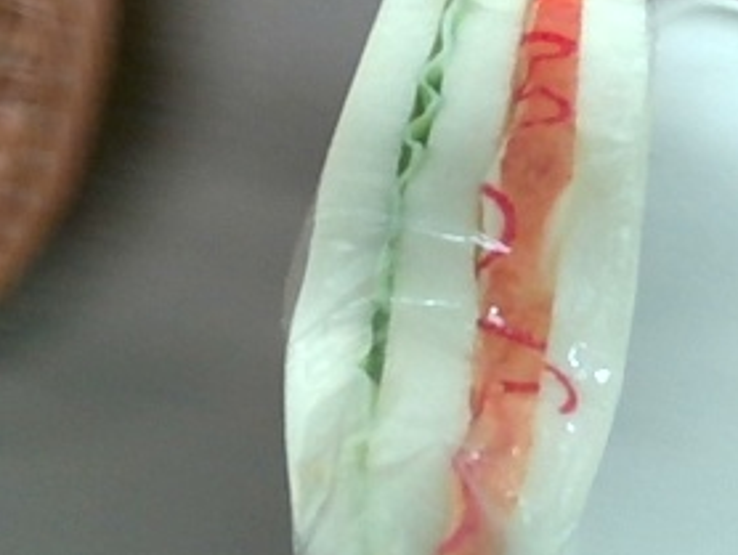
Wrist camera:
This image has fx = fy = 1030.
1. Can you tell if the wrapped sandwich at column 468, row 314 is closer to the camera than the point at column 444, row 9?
yes
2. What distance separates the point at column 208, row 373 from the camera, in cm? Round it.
35 centimetres
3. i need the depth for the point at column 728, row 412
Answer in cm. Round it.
32 centimetres
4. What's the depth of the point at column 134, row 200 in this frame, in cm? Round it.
34 centimetres
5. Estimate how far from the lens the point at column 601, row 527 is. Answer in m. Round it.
0.34 metres
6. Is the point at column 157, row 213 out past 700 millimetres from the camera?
no
